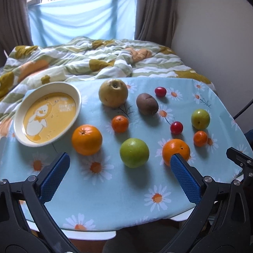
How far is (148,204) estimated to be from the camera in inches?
7.22

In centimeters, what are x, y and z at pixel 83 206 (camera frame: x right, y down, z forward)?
(-7.4, 14.5, 17.1)

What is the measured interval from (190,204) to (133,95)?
1.005 feet

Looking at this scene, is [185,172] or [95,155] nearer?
[185,172]

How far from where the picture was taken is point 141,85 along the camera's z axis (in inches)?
13.99

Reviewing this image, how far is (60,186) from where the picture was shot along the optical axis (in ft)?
0.603

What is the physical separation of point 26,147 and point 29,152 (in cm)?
1.8

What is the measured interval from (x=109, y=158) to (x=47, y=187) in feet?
0.551

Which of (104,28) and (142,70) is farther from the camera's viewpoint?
(104,28)

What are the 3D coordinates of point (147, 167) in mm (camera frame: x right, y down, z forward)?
(42, 80, 224)

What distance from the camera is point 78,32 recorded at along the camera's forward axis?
1.017m

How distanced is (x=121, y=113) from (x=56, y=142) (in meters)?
0.168

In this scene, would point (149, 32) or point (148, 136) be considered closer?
point (148, 136)

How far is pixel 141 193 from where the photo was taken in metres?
0.195

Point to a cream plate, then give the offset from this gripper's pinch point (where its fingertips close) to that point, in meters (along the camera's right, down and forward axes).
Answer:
(77, 93), offset (-0.112, -0.106, 0.135)

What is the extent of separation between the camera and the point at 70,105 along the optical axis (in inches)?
11.02

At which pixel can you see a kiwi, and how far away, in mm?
[147, 103], 269 mm

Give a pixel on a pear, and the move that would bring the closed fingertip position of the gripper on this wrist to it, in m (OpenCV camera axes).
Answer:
(112, 93), offset (-0.023, -0.100, 0.123)

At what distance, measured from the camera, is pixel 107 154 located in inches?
9.14

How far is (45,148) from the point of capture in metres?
0.220
